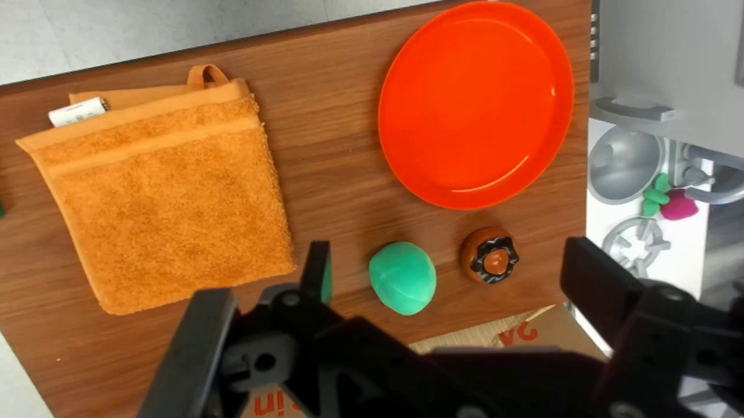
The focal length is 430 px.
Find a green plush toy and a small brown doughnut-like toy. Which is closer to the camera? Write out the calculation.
Green plush toy: pixel (403, 279), depth ≈ 39.3 cm
Small brown doughnut-like toy: pixel (489, 255), depth ≈ 44.2 cm
Comparison: 39.3 < 44.2
Closer: green plush toy
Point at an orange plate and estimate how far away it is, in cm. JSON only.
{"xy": [474, 104], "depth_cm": 40.0}
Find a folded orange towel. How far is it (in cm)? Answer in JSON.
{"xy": [174, 204], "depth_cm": 35.7}
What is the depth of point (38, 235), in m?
0.364
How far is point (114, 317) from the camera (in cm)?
40.7
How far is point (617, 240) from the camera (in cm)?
97.5
